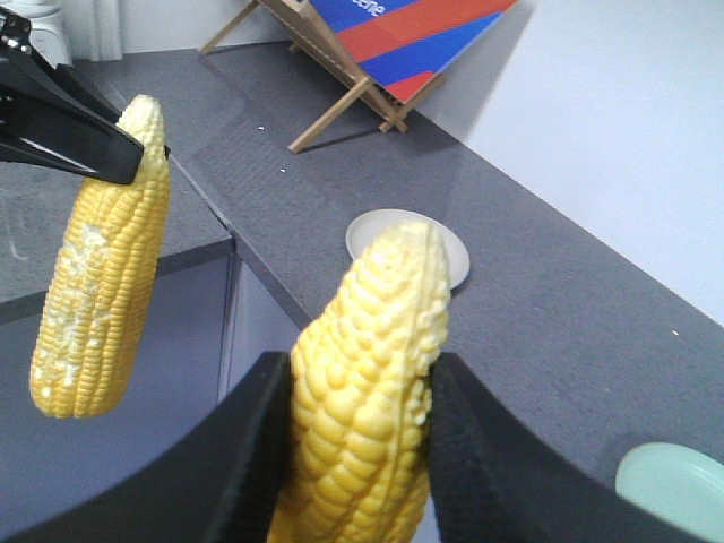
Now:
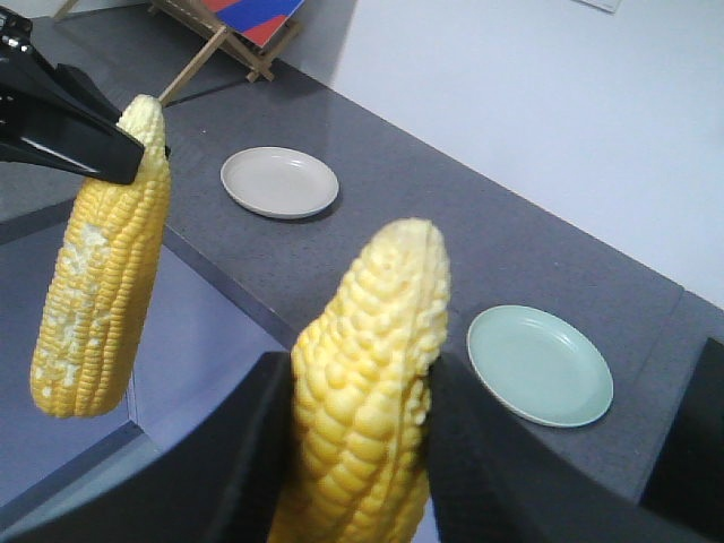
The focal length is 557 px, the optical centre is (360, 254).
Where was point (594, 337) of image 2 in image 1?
out of view
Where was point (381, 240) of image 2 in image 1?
moved
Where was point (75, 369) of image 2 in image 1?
moved
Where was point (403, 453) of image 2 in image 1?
on the gripper
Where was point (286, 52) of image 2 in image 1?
[424, 104]
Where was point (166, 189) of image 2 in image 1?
moved
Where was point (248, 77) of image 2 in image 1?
[381, 127]
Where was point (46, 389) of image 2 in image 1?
moved
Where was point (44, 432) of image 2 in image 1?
[132, 463]
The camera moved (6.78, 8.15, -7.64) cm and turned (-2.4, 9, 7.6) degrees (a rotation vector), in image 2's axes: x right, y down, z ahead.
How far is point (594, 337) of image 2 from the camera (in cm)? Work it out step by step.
Match in image 1: out of view, so can't triangulate
Depth by eye ≈ 83.7 cm
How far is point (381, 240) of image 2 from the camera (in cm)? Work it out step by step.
Match in image 1: it moved, so can't triangulate
Depth by eye ≈ 11.6 cm
